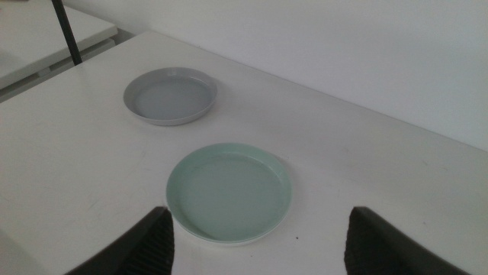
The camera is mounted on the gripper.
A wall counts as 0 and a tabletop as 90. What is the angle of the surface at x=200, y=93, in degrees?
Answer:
Roughly 89 deg
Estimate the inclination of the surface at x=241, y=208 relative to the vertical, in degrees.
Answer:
Roughly 90 deg
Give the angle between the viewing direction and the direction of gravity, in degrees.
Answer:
Roughly 48 deg
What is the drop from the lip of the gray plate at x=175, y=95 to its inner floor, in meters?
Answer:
Roughly 0.017 metres
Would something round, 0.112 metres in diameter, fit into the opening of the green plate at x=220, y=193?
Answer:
Yes
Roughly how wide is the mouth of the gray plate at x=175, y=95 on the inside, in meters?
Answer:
Roughly 0.173 metres
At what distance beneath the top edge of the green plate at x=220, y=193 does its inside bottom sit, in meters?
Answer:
Roughly 0.014 metres
